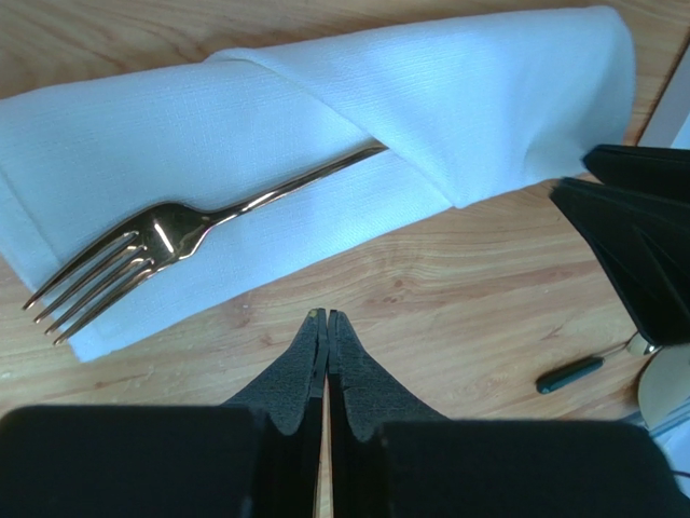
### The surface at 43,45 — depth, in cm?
12.9 centimeters

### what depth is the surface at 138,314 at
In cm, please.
16.2 centimeters

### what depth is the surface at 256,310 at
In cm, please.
21.7 centimeters

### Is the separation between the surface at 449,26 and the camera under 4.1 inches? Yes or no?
no

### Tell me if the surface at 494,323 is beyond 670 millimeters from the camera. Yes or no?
no

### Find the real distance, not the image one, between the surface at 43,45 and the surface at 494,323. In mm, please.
297 millimeters

